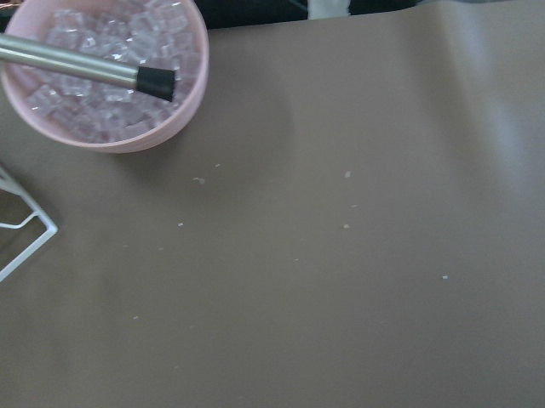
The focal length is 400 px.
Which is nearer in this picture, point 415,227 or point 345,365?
point 345,365

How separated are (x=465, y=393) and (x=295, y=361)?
0.565 ft

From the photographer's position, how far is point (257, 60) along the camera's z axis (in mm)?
475

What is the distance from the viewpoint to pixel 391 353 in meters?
0.403

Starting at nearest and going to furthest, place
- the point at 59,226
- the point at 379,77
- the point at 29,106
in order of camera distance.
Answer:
the point at 29,106 < the point at 59,226 < the point at 379,77

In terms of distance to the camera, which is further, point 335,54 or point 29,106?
point 335,54

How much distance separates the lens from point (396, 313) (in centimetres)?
41.1

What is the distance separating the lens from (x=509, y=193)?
1.428 ft

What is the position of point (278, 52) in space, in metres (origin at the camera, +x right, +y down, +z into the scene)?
(0.007, -0.186, 0.477)

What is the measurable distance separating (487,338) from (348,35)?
374 millimetres

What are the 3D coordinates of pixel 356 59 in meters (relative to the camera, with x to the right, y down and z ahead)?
(0.099, -0.175, 0.472)

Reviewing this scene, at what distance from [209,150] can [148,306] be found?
0.184 m

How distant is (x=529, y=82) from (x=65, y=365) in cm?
60.4

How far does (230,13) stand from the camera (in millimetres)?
478

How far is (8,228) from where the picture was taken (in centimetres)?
43.8

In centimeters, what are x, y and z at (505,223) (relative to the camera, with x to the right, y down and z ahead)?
(25.2, 1.8, 42.8)

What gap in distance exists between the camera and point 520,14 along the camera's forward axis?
48.1cm

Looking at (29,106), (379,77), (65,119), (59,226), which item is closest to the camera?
(29,106)

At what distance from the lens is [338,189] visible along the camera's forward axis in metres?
0.440

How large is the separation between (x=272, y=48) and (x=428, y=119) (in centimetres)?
20.2

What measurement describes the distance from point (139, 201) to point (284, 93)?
209 mm

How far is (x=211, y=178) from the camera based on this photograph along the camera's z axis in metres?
0.446

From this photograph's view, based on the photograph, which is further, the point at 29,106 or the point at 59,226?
the point at 59,226
